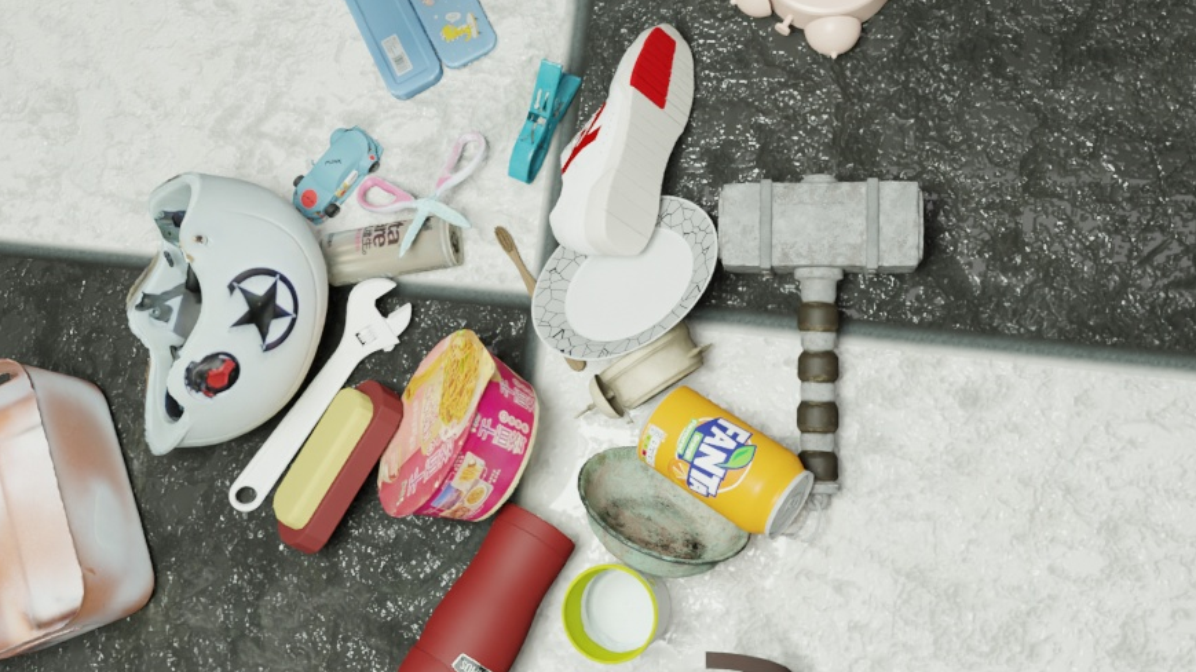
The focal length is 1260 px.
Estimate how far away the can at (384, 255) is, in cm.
124.1
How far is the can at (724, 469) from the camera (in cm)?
109.9
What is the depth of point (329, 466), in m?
1.178
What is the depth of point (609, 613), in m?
1.067
